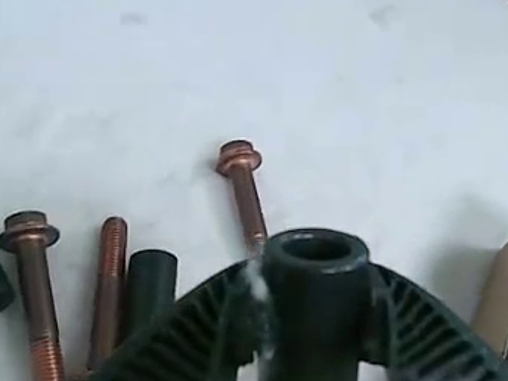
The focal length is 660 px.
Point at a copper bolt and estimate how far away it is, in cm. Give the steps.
Pixel: (238, 158)
Endpoints: (237, 140), (243, 236)
Size in the image = sqrt((243 - 237)^2 + (236 - 140)^2) = 96 px
Real size ≈ 4.2 cm
Distance from the camera = focal length * real size / size in the image = 660 * 4.2 / 96 = 28.9 cm
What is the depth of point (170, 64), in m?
0.328
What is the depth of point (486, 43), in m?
0.429
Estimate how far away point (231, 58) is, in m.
0.344
